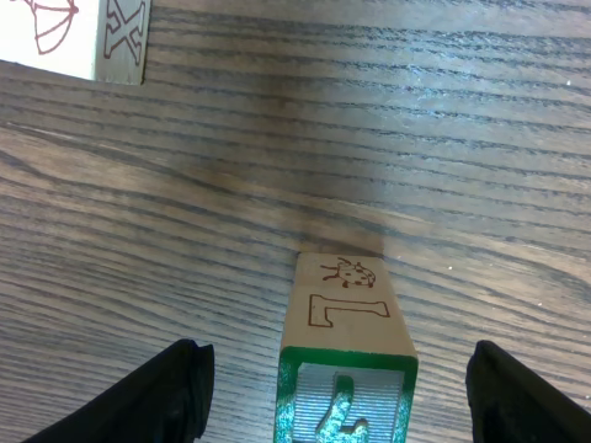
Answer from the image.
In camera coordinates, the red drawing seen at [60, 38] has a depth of 9.8 cm.
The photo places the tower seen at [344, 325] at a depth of 9.3 cm.
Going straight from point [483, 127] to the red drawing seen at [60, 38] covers 12.0 cm.
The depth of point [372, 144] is 12.9 cm.
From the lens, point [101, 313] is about 15.2 cm away.
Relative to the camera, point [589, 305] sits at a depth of 13.8 cm.
